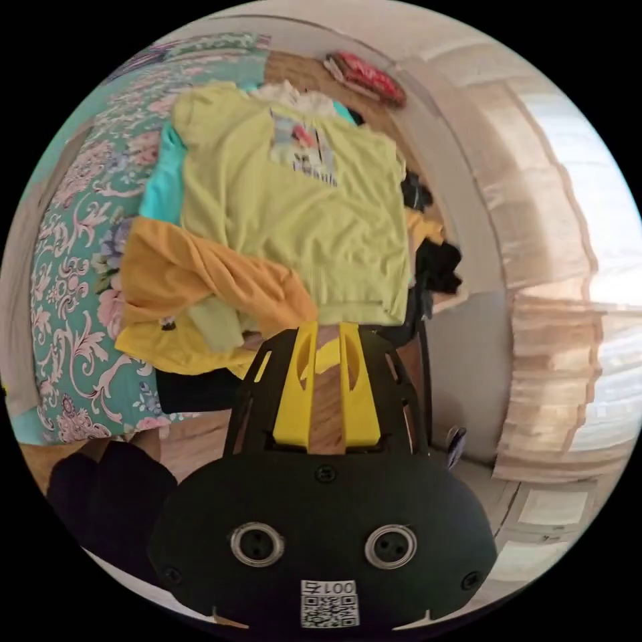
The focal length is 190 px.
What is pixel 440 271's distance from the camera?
630 mm

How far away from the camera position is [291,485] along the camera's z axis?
0.137 feet
